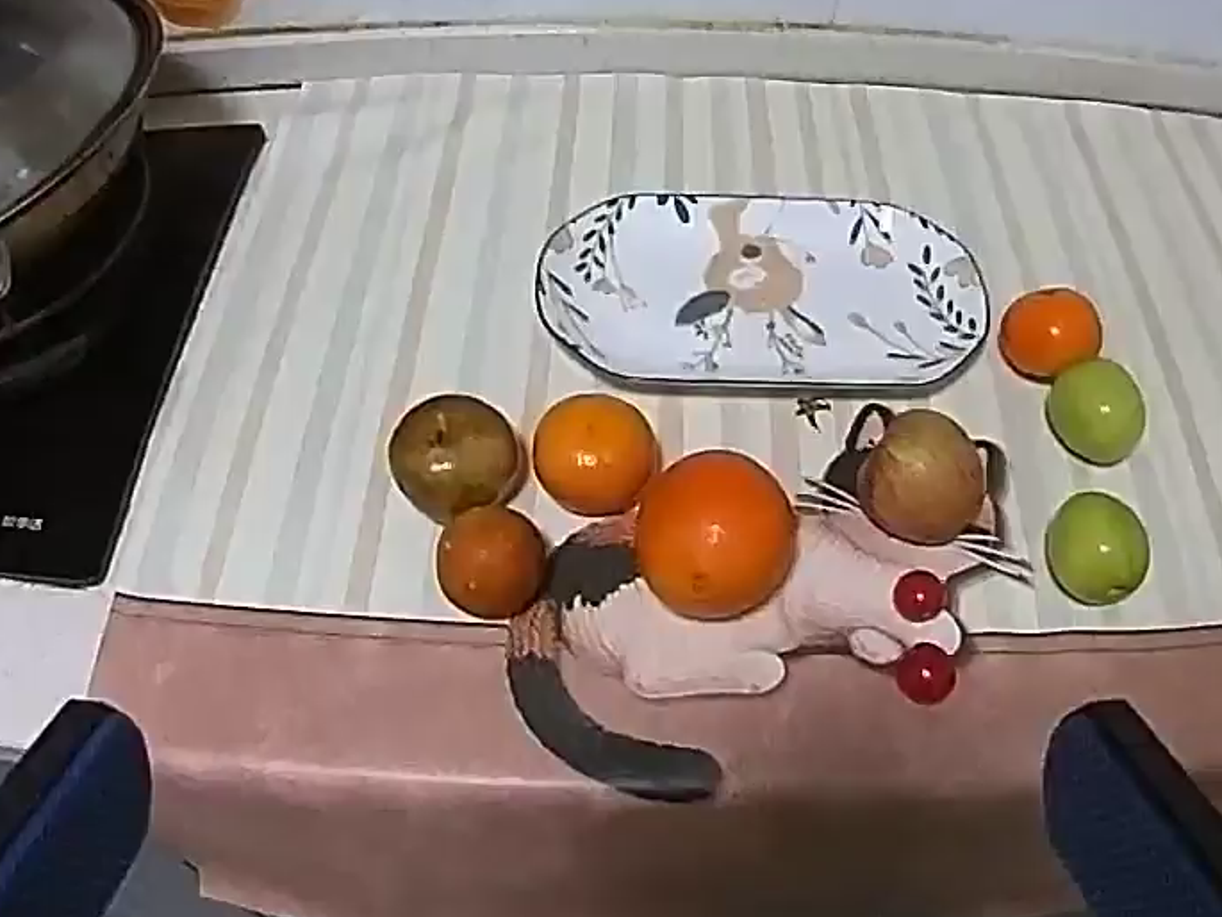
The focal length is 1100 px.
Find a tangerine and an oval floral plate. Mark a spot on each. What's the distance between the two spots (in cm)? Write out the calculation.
Tangerine: at (718, 534), depth: about 50.7 cm
Oval floral plate: at (657, 284), depth: about 68.5 cm
Offset across the image: about 13.5 cm
Depth offset = 68.5 - 50.7 = 17.8 cm
Straight-line distance = sqrt(offset across the image^2 + depth offset^2) = sqrt(13.5^2 + 17.8^2) = 22.3 cm
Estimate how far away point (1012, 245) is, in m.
0.72
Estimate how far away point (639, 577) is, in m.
0.56
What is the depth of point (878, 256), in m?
0.70
